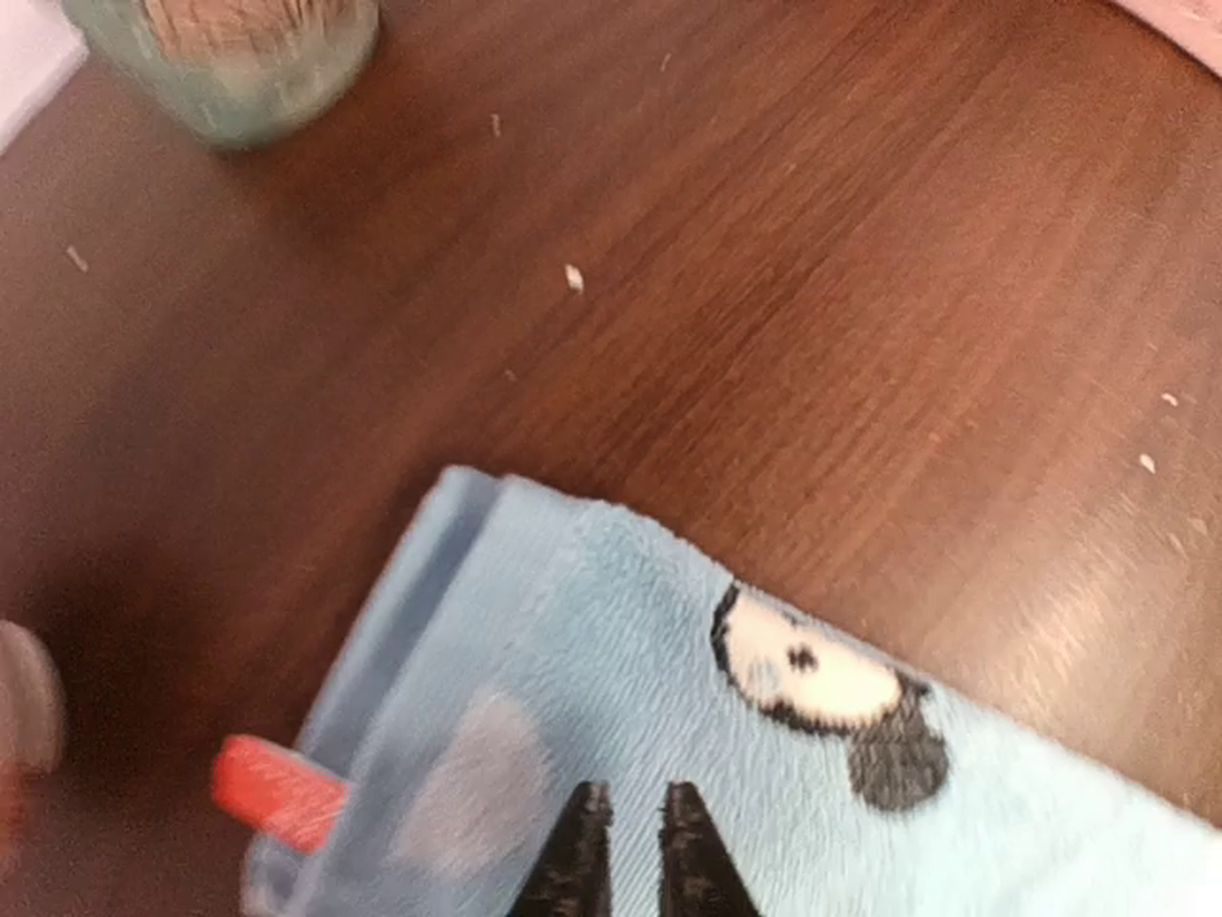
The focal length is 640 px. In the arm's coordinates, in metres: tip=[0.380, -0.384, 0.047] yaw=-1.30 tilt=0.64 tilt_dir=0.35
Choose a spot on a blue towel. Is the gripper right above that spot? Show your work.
Blue towel: pixel (545, 644)
Spot straight below the gripper: (639, 785)
Gap right in the picture: about -0.017 m
Gap up in the picture: about 0.026 m
Picture right, in the arm's axes = (cos(yaw), sin(yaw)) = (cos(-1.30), sin(-1.30)) = (0.267, -0.964)
Picture up, in the arm's axes = (-sin(yaw), cos(yaw)) = (0.964, 0.267)
Move = gap right * picture right + gap up * picture up = -0.017 * (0.267, -0.964) + 0.026 * (0.964, 0.267) = (0.021, 0.023) m
New position = tip + move = (0.380, -0.384) + (0.021, 0.023) = (0.401, -0.361) m
Length of the move = sqrt(0.021^2 + 0.023^2) = 0.031 m
Lined up (within 0.02 m)? 0.031 >= 0.02, so no
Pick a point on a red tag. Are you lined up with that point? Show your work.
Red tag: pixel (264, 784)
Spot straight below the gripper: (639, 785)
Gap right in the picture: about -0.077 m
Gap up in the picture: about -0.007 m
Picture right, in the arm's axes = (cos(yaw), sin(yaw)) = (cos(-1.30), sin(-1.30)) = (0.267, -0.964)
Picture up, in the arm's axes = (-sin(yaw), cos(yaw)) = (0.964, 0.267)
Move = gap right * picture right + gap up * picture up = -0.077 * (0.267, -0.964) + (-0.007) * (0.964, 0.267) = (-0.027, 0.072) m
New position = tip + move = (0.380, -0.384) + (-0.027, 0.072) = (0.353, -0.312) m
Length of the move = sqrt((-0.027)^2 + 0.072^2) = 0.077 m
Lined up (within 0.02 m)? 0.077 >= 0.02, so no
